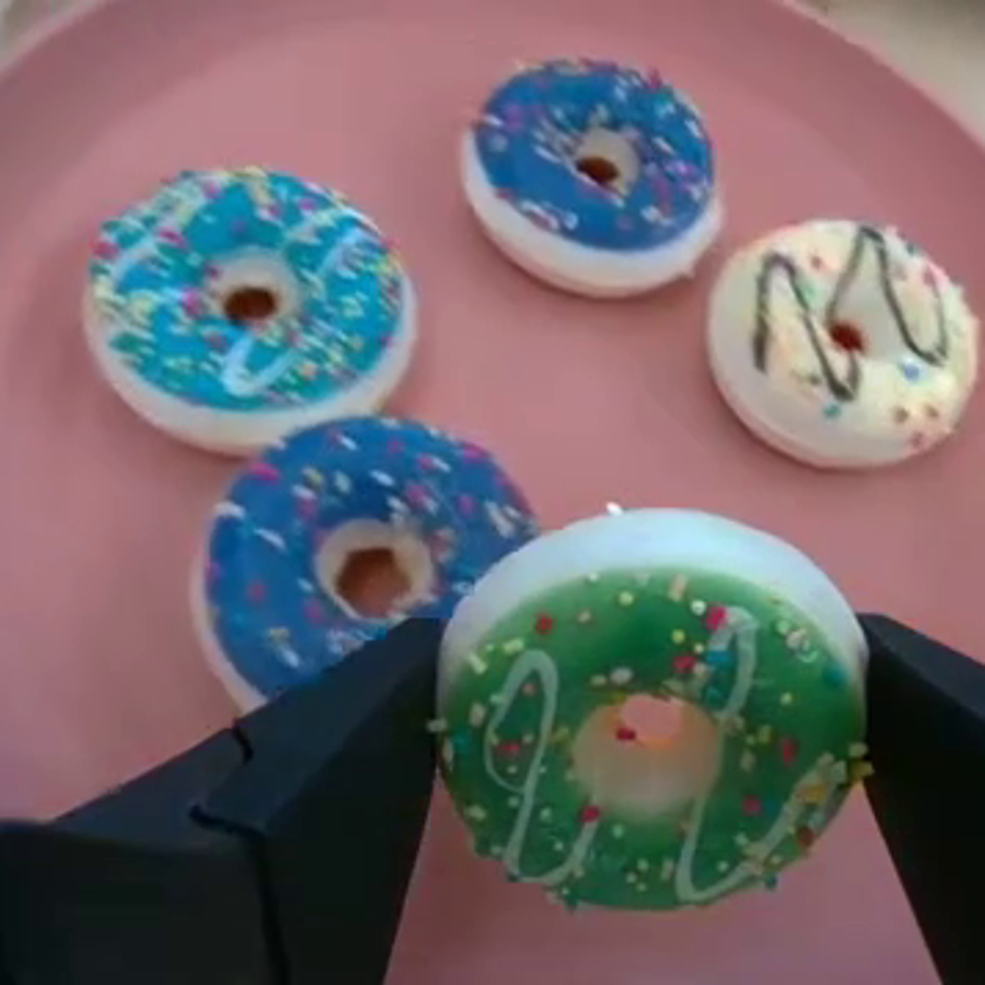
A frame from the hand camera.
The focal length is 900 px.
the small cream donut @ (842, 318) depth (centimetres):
15.2
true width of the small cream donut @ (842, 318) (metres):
0.047
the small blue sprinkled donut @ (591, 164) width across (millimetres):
46
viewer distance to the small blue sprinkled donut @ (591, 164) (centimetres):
16.1
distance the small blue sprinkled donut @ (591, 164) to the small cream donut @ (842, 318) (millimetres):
53
